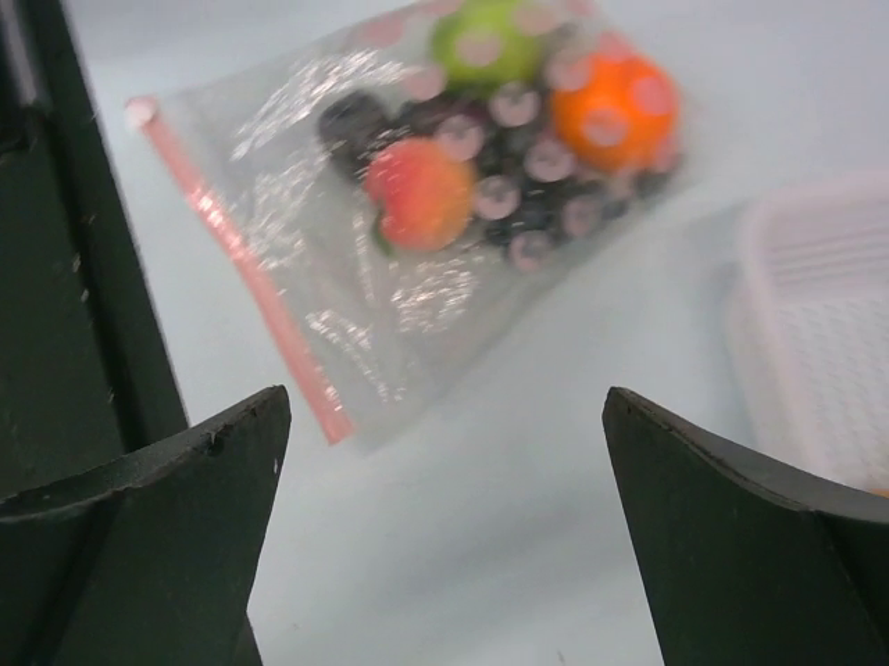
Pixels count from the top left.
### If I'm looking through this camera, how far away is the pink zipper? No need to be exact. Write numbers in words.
Thirty-six centimetres.

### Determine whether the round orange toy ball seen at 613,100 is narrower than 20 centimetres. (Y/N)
Y.

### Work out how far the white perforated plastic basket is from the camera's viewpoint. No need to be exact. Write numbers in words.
Thirty-eight centimetres.

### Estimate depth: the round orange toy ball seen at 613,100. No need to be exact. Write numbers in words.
Thirty-three centimetres.

